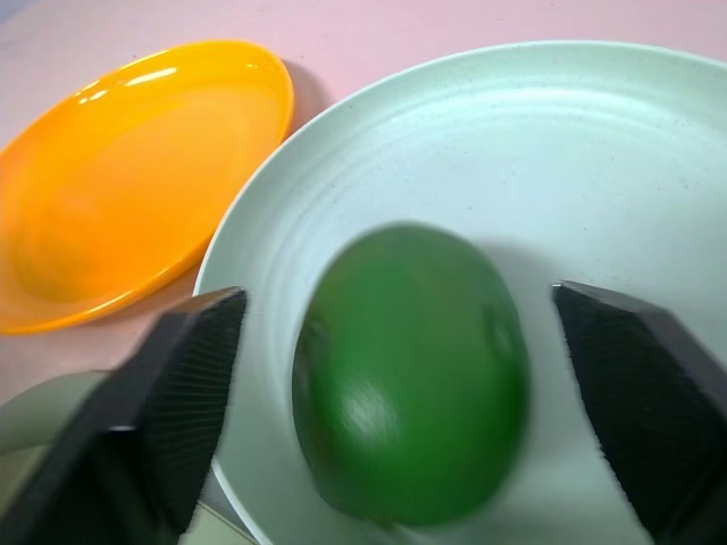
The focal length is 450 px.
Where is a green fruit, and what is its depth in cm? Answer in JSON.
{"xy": [410, 368], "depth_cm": 8.9}
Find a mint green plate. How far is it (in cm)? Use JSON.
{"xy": [571, 156], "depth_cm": 15.8}
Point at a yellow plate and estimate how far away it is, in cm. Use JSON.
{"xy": [119, 184], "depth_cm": 25.7}
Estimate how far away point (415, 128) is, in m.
0.18
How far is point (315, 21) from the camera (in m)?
0.28
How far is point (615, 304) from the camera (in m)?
0.08
